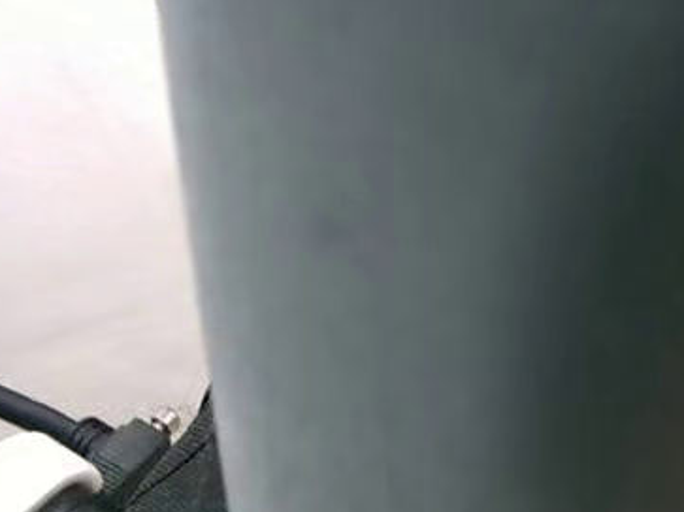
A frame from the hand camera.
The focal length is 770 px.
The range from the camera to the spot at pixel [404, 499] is 2.9 inches.
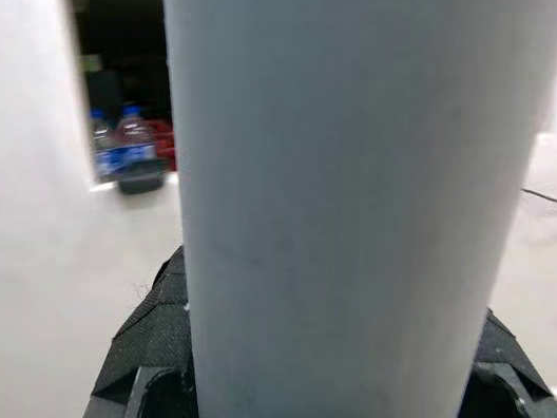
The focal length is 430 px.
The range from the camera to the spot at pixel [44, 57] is 24.0 inches.
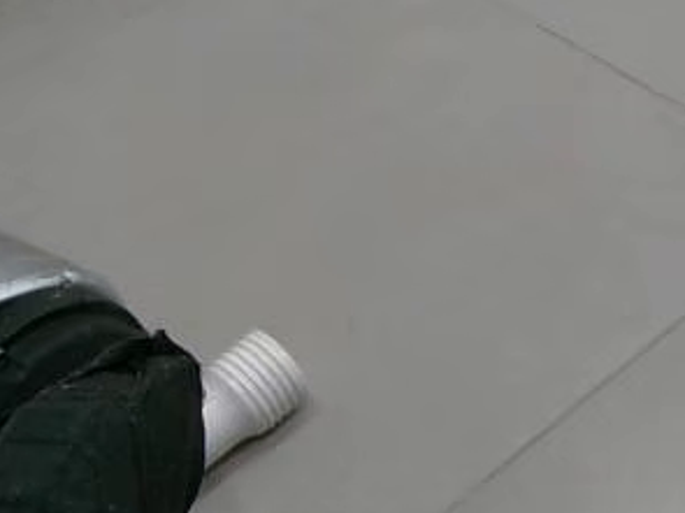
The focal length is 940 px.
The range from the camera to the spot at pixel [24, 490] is 2.9 inches.
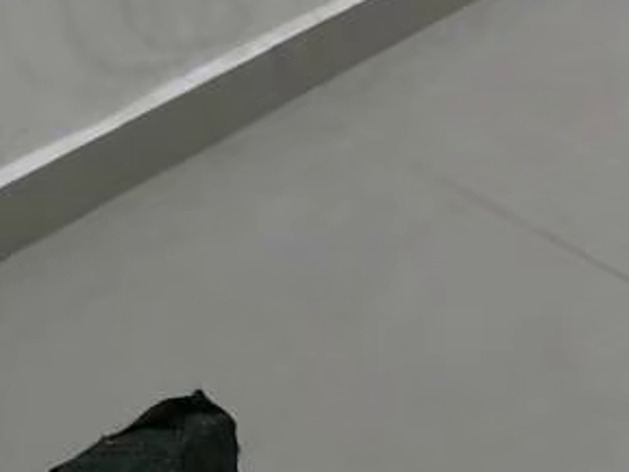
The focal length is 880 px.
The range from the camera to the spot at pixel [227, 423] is 4.0 inches.
